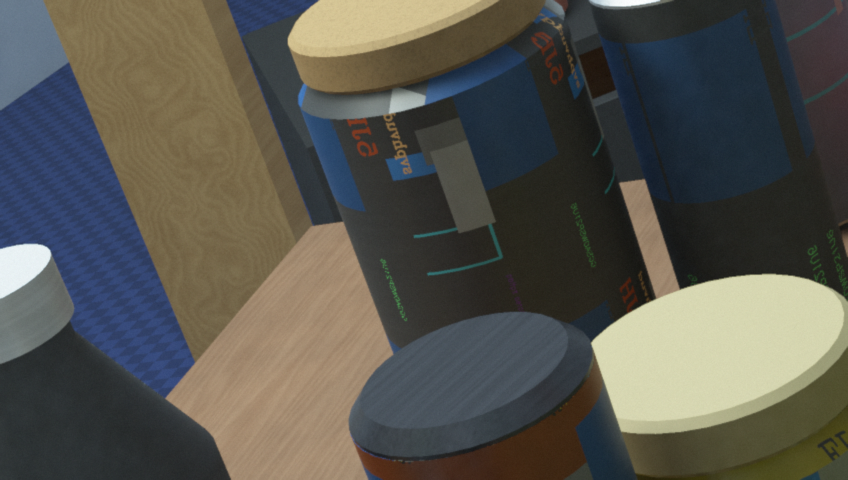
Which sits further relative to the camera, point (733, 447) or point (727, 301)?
point (727, 301)

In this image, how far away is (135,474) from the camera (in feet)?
1.491

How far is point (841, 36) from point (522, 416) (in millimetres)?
350

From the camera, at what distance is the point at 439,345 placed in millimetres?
466

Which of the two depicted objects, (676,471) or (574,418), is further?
(676,471)

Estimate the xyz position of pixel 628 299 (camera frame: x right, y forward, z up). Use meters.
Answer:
(0.061, 0.656, -0.018)

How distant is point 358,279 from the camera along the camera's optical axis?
86.1cm

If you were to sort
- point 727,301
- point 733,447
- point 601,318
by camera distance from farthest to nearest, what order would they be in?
1. point 601,318
2. point 727,301
3. point 733,447

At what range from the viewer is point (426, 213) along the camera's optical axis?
0.627m

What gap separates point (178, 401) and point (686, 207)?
0.778 ft

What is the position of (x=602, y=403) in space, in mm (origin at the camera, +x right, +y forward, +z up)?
(36, 447, -33)

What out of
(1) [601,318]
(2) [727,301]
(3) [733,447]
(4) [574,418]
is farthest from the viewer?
(1) [601,318]

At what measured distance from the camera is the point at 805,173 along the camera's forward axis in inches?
26.09

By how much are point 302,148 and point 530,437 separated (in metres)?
1.103

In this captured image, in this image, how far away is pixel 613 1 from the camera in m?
0.642

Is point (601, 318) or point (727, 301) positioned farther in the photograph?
point (601, 318)

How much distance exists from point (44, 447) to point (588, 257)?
0.232 m

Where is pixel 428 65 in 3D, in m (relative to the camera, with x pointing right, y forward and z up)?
(0.001, 0.611, 0.048)

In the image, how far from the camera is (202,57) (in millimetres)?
2669

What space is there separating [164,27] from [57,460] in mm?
2251

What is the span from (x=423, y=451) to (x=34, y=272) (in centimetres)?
8.9

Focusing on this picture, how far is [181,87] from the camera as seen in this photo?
2.702m

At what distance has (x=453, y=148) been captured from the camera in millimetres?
617
